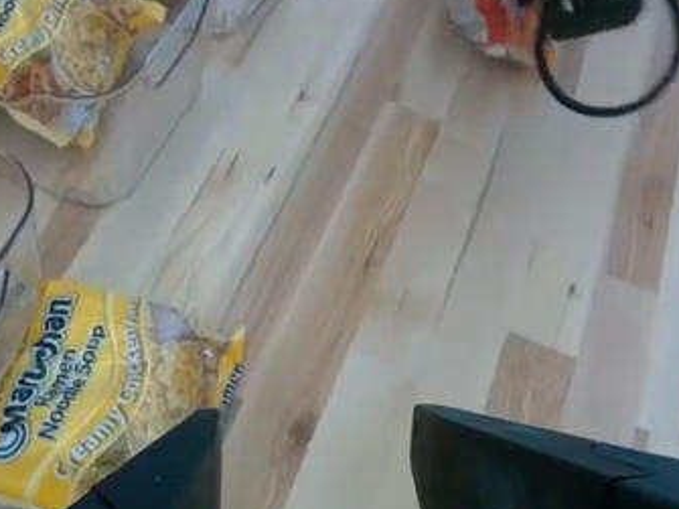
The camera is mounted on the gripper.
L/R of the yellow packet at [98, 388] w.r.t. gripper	left
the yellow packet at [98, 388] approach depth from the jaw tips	19.4 centimetres
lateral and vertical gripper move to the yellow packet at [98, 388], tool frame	left by 8.8 centimetres and down by 8.4 centimetres
